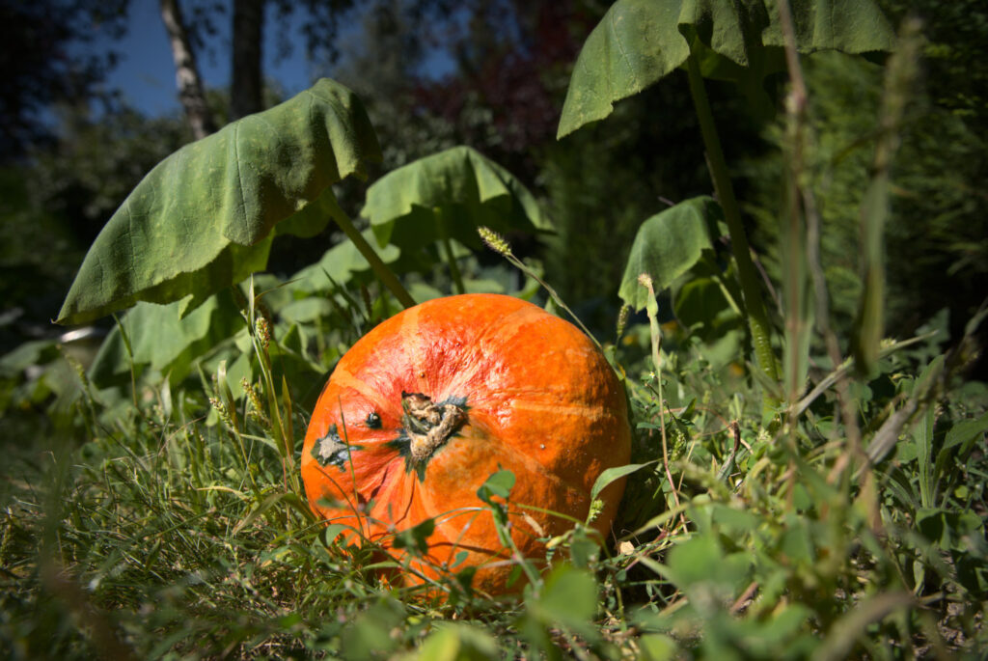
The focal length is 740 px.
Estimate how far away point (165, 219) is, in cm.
59.6
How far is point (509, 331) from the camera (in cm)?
57.1
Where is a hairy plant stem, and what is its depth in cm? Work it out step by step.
Pixel: (734, 230)
Edge pixels: (693, 54), (776, 404)
Size in pixels = sqrt((776 - 693)**2 + (404 - 54)**2) = 360 px
Actual size ~ 33.1 cm
Depth = focal length * actual size / size in pixels = 740 * 33.1 / 360 = 68.0 cm
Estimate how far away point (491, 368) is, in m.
0.55
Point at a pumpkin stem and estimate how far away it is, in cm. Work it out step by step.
Pixel: (428, 424)
Edge pixels: (420, 464), (432, 400)
Size in pixels = sqrt((432 - 420)**2 + (464 - 400)**2) = 65 px
Actual size ~ 4.7 cm
Depth = focal length * actual size / size in pixels = 740 * 4.7 / 65 = 53.5 cm
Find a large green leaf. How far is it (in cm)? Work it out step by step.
Pixel: (224, 204)
Edge pixels: (58, 316), (364, 112)
Size in pixels = sqrt((364 - 58)**2 + (316 - 112)**2) = 368 px
Actual size ~ 29.6 cm
Depth = focal length * actual size / size in pixels = 740 * 29.6 / 368 = 59.5 cm
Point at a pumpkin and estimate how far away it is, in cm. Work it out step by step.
Pixel: (467, 434)
Edge pixels: (301, 469), (624, 399)
Size in pixels = sqrt((624 - 301)**2 + (469 - 399)**2) = 330 px
Actual size ~ 24.4 cm
Depth = focal length * actual size / size in pixels = 740 * 24.4 / 330 = 54.7 cm
